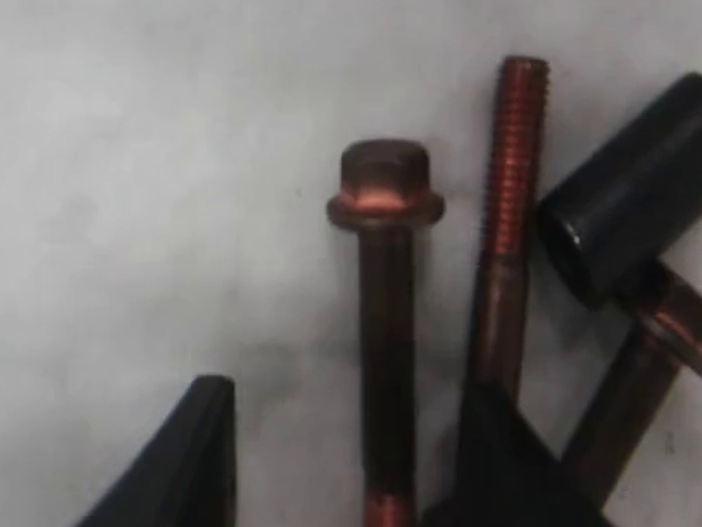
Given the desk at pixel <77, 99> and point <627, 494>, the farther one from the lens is point <627, 494>.
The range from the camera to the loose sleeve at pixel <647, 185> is 112 mm.
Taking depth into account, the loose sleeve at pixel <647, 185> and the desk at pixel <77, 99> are 85 mm apart.
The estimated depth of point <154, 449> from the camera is 96 mm.
